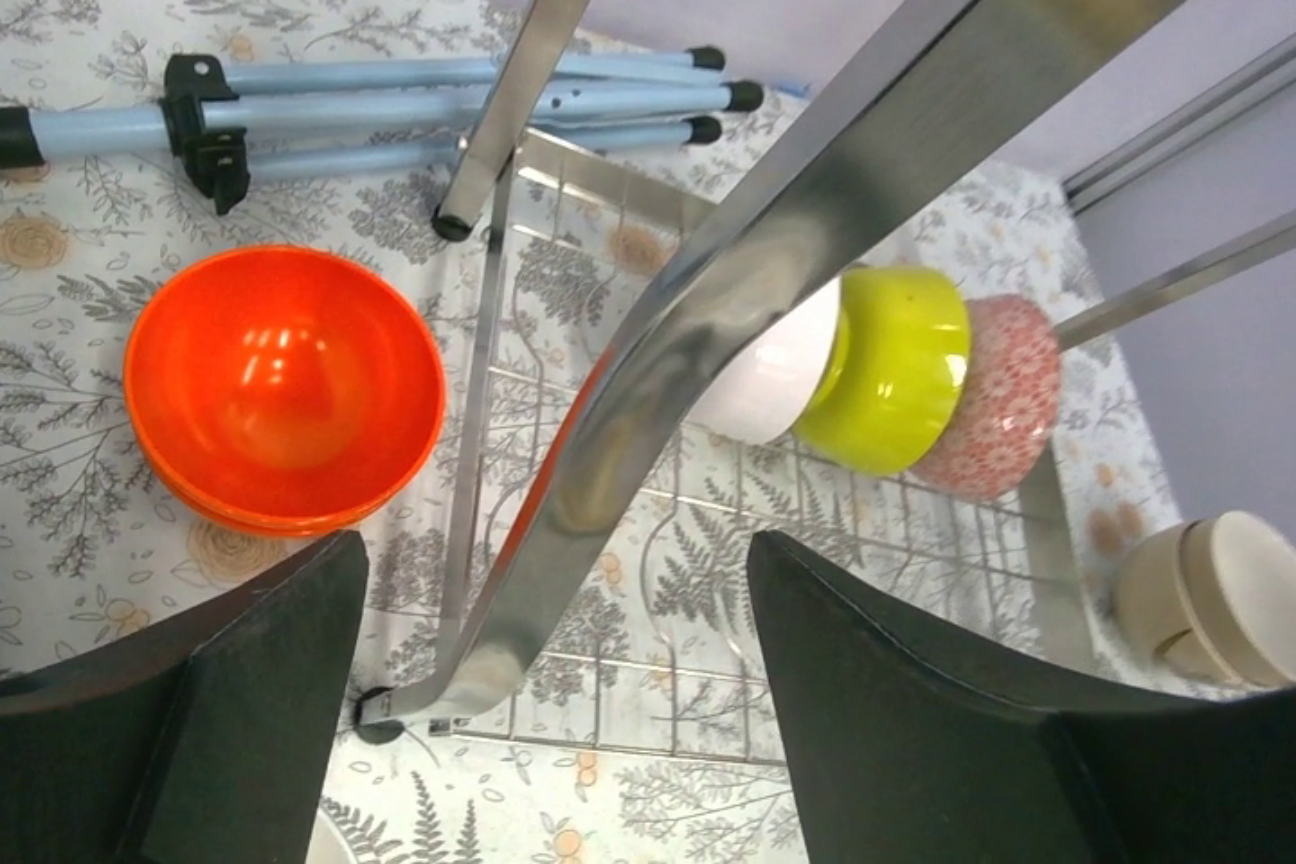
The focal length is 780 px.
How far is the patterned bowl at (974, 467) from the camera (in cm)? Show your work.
True size ~ 10.3 cm
Edge pixels: (966, 497), (1032, 303)
Apparent size = sqrt((1032 - 966)**2 + (497 - 303)**2) = 205 px
Distance = focal length * true size / apparent size = 780 * 10.3 / 205 = 39.2 cm
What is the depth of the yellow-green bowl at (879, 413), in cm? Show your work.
True size ~ 10.4 cm
Edge pixels: (857, 470), (922, 268)
Apparent size = sqrt((922 - 857)**2 + (470 - 268)**2) = 212 px
Distance = focal length * true size / apparent size = 780 * 10.4 / 212 = 38.3 cm
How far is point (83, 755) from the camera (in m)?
0.06
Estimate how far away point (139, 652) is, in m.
0.09
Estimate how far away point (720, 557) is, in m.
0.43
